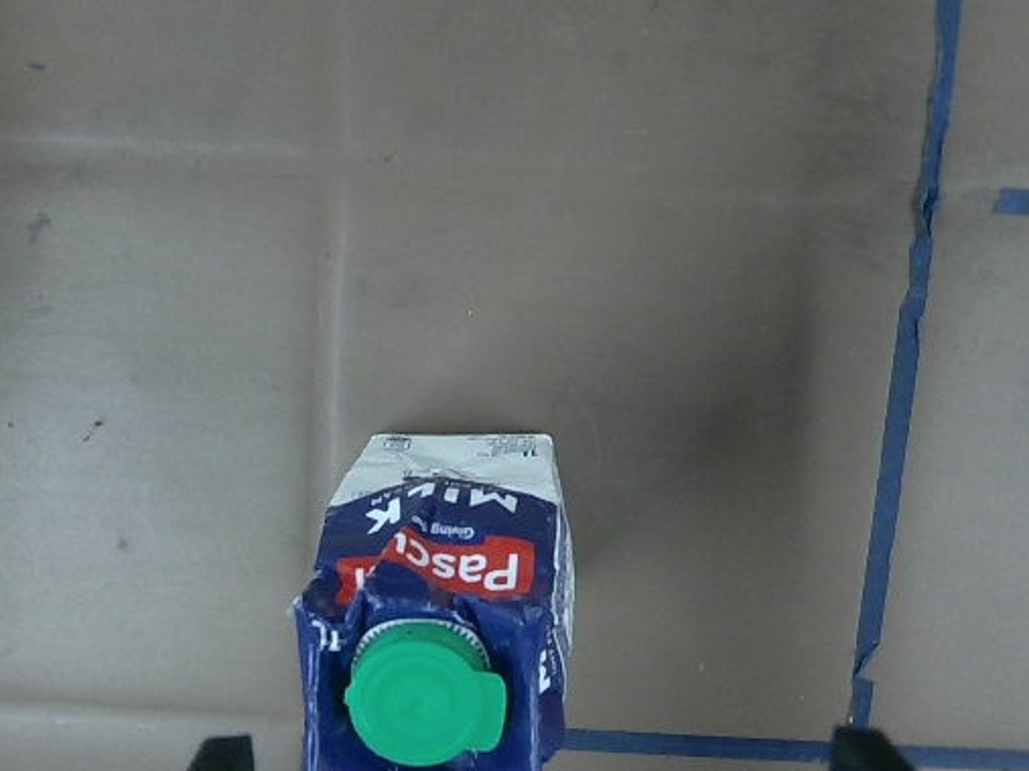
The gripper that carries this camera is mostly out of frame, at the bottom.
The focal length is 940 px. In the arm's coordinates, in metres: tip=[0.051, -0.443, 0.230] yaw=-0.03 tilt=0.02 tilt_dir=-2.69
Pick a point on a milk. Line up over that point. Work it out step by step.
Milk: at (433, 719)
Where the gripper would land: (525, 653)
Error right in the picture: about -0.021 m
Error up in the picture: about -0.015 m
Picture right, in the arm's axes = (cos(yaw), sin(yaw)) = (cos(-0.03), sin(-0.03)) = (1.000, -0.030)
Picture up, in the arm's axes = (-sin(yaw), cos(yaw)) = (0.030, 1.000)
Move = error right * picture right + error up * picture up = -0.021 * (1.000, -0.030) + (-0.015) * (0.030, 1.000) = (-0.021, -0.014) m
New position = tip + move = (0.051, -0.443) + (-0.021, -0.014) = (0.030, -0.457) m
Distance to move = sqrt((-0.021)^2 + (-0.014)^2) = 0.025 m
Lined up before moving (within 0.02 m)? 0.025 >= 0.02, so no
